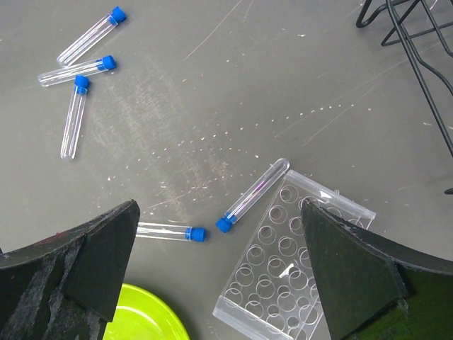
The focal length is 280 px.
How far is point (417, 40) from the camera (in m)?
0.261
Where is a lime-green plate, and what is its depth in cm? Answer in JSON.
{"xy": [144, 318], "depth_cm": 25.2}
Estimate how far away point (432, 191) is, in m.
0.245
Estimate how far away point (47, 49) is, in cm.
30.1
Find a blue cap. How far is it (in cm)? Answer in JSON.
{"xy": [194, 234], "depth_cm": 25.2}
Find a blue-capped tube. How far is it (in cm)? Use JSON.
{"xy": [102, 27], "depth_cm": 29.7}
